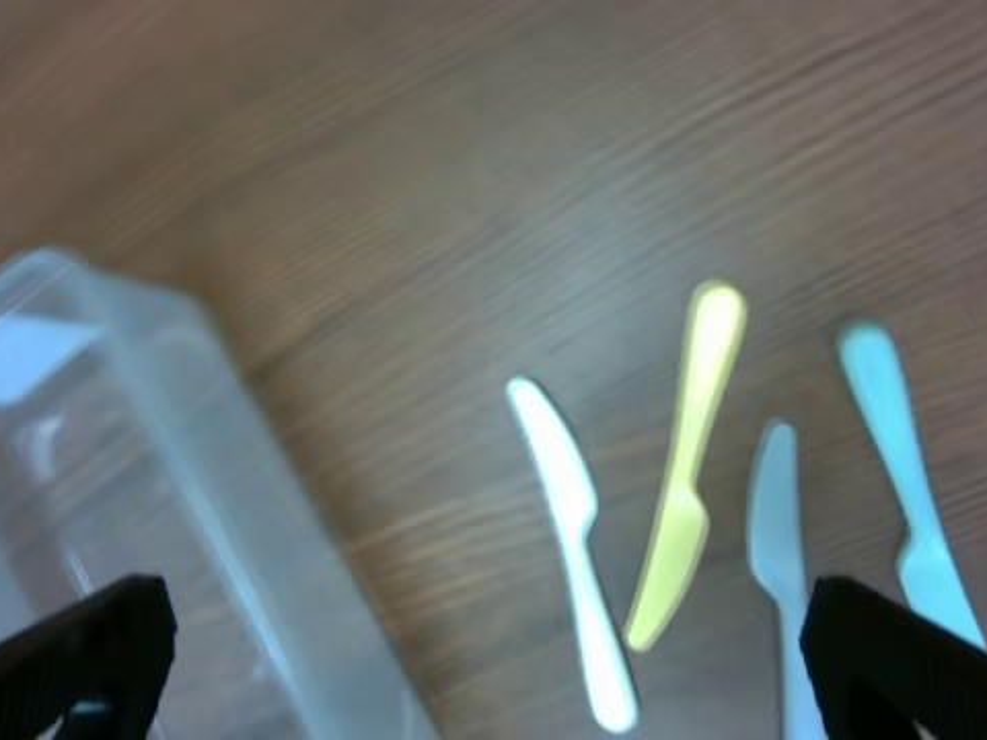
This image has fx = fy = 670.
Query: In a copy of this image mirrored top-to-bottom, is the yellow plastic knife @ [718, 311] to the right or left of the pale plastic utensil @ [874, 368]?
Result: left
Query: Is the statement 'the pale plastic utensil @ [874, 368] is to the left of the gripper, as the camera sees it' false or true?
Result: false
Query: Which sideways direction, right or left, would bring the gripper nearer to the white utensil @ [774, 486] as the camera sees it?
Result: right
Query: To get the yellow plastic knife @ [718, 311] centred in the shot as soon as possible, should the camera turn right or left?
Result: right
